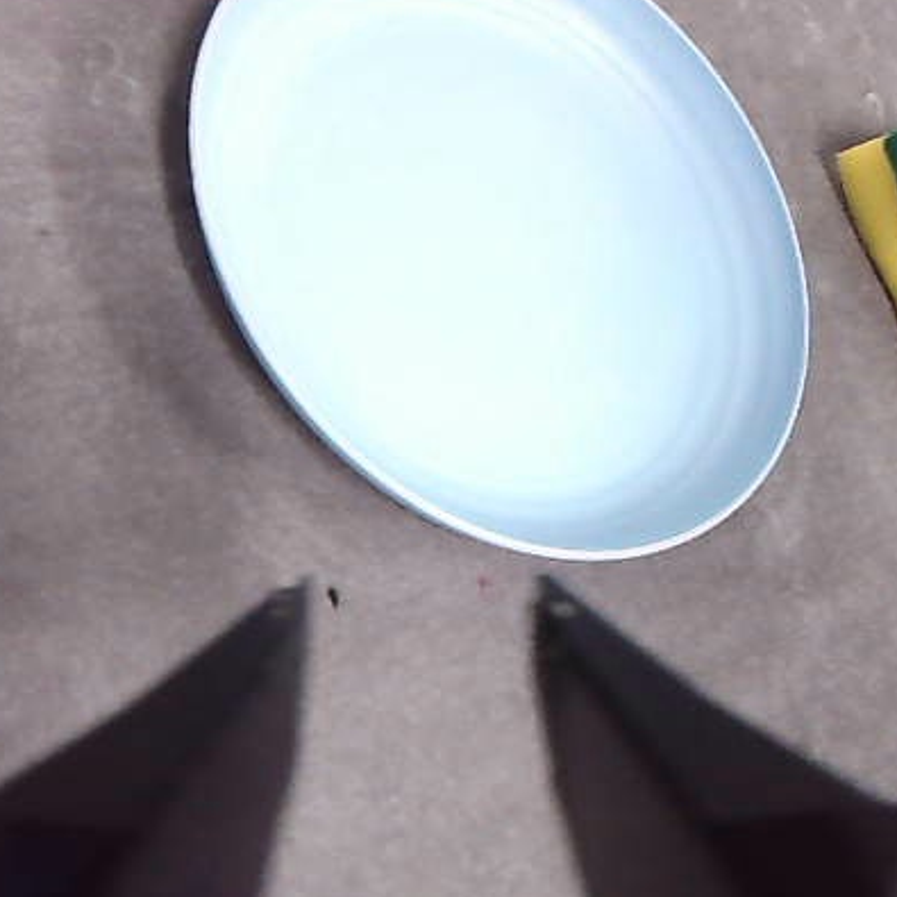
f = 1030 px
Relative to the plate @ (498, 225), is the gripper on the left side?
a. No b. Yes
b.
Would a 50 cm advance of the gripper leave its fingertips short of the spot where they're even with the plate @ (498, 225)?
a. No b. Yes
a.
